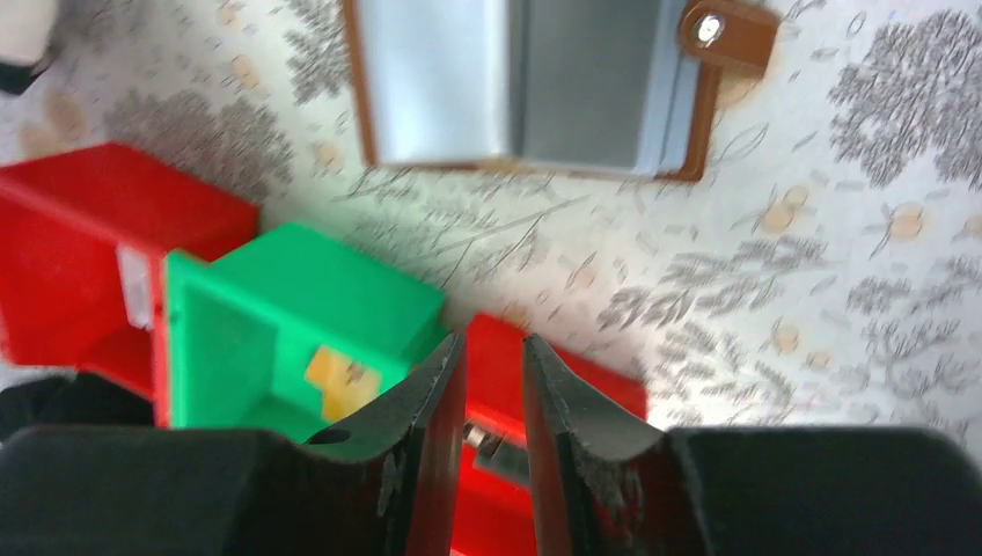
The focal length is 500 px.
distance from fingertips to the card holder seen at (561, 86)? 11.7 cm.
